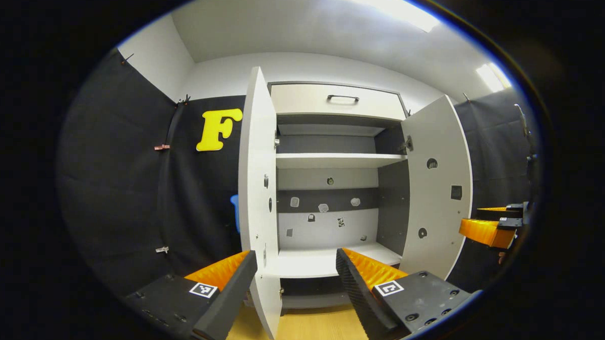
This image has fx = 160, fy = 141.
farther from lens, the spot at pixel [414, 100] or the spot at pixel [182, 108]: The spot at pixel [414, 100].
distance from camera to the spot at pixel [244, 83]: 105.3 centimeters.
viewer distance to the spot at pixel [330, 273]: 45.5 centimeters.
3D dist the spot at pixel [342, 172] to the spot at pixel [330, 273]: 53.6 centimeters.
